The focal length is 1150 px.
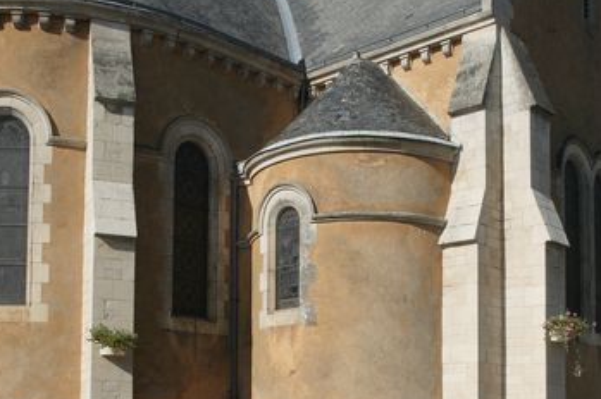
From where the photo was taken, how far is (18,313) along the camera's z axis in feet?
65.2

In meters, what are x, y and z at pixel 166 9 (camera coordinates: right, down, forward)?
(-2.72, -3.84, 23.07)

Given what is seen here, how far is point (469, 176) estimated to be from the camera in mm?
21723

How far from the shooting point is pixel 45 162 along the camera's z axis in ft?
67.2

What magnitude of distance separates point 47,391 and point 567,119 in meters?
12.3

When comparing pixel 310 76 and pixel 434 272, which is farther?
pixel 310 76

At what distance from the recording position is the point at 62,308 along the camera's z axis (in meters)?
20.1

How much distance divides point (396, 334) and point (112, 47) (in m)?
7.46

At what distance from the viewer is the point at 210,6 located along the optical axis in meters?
26.2

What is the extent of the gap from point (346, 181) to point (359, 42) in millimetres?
5299

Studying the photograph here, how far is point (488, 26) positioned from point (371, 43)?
308 centimetres

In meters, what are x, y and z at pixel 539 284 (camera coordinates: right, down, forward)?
(4.35, 1.55, 21.03)

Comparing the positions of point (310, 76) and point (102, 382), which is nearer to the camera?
point (102, 382)

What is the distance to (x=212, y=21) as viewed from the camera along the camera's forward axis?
2524 cm

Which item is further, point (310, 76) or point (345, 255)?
point (310, 76)

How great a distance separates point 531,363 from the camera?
21.0m

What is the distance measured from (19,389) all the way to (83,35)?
6569mm

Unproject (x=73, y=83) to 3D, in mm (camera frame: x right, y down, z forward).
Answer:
(-4174, -2135, 20916)

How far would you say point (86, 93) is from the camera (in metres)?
21.0

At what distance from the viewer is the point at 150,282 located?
21705 millimetres

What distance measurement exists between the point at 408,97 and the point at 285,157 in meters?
3.31
